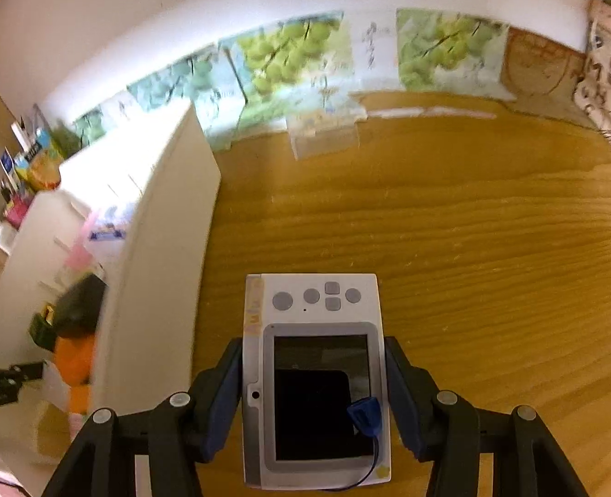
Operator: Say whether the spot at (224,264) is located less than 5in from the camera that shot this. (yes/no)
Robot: no
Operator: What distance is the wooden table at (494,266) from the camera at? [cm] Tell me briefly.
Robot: The distance from the camera to the wooden table at (494,266) is 16.5cm.
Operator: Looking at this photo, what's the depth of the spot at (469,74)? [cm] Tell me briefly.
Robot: The depth of the spot at (469,74) is 28.9cm.
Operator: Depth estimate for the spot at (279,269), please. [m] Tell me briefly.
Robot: The camera sees the spot at (279,269) at a depth of 0.198m.
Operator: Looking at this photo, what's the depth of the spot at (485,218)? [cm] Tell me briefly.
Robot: The camera is separated from the spot at (485,218) by 18.6cm.
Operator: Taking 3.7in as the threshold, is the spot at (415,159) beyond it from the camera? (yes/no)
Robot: yes
